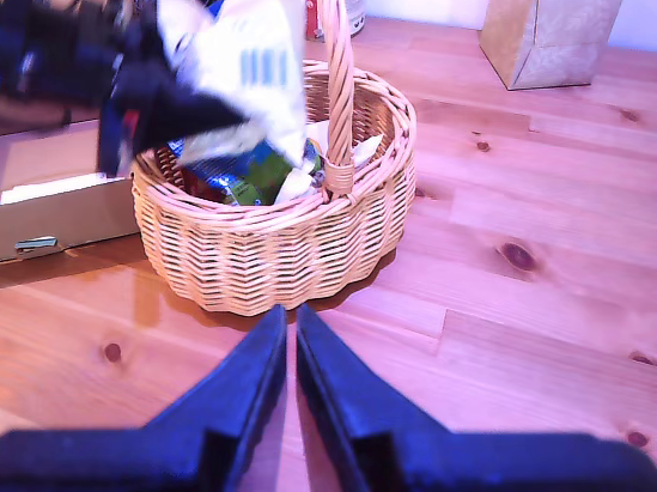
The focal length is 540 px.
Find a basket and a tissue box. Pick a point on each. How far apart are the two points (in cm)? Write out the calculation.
Basket: at (235, 259), depth: about 35.0 cm
Tissue box: at (549, 22), depth: about 57.0 cm
Gap across the image: about 38.5 cm
Depth gap = 57.0 - 35.0 = 22.0 cm
Distance = sqrt(gap across the image^2 + depth gap^2) = sqrt(38.5^2 + 22.0^2) = 44.3 cm
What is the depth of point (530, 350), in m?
0.393
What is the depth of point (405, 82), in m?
0.653
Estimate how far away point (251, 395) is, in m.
0.087
